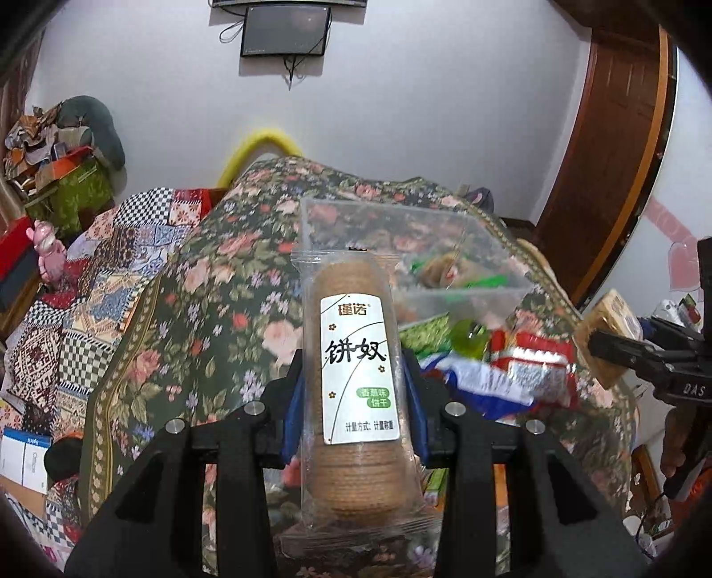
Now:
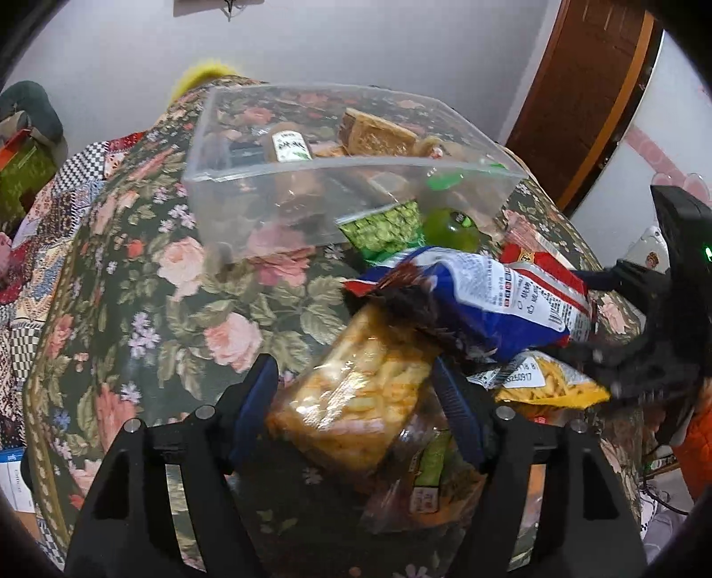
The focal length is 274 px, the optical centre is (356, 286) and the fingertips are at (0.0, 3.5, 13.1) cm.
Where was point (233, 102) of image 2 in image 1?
[311, 203]
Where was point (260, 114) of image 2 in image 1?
[328, 211]
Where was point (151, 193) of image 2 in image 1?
[247, 274]
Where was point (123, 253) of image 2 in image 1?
[228, 321]
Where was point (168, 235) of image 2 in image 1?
[268, 315]
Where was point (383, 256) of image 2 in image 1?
[421, 355]
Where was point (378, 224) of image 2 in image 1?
[421, 332]
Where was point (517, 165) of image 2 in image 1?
[533, 267]
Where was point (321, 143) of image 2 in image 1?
[380, 250]
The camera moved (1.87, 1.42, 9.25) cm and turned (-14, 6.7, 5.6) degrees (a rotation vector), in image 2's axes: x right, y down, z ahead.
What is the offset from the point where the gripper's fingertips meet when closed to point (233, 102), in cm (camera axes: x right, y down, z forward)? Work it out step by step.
Same point in image 1: (311, 203)
Lens distortion: too large to triangulate
Estimated depth ≈ 18.8 cm
Right of the camera ≈ -11.2 cm
Down from the camera ≈ -16.8 cm
Offset = (right, down, depth) − fingertips = (-11.2, -16.8, 18.8) − (0.0, 3.5, 13.1) = (-11.2, -20.3, 5.7) cm
Is that point where the fingertips would close? no
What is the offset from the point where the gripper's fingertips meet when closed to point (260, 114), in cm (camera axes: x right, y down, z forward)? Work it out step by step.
Same point in image 1: (328, 211)
Lens distortion: too large to triangulate
Estimated depth ≈ 21.2 cm
Right of the camera ≈ -9.2 cm
Down from the camera ≈ -16.6 cm
Offset = (right, down, depth) − fingertips = (-9.2, -16.6, 21.2) − (0.0, 3.5, 13.1) = (-9.2, -20.1, 8.1) cm
Is that point where the fingertips would close? no
